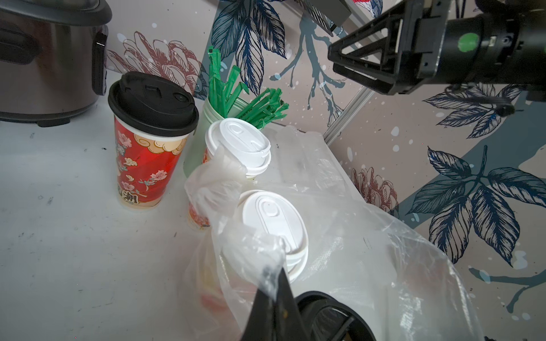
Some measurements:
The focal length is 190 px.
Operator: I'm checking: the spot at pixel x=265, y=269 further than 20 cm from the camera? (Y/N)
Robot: N
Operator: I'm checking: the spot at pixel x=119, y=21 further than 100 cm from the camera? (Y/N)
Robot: N
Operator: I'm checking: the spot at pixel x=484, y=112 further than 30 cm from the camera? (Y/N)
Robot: Y
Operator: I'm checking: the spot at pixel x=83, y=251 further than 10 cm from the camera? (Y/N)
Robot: Y
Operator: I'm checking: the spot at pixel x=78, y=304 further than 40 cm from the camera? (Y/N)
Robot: N
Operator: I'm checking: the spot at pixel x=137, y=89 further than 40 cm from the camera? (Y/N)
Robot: N
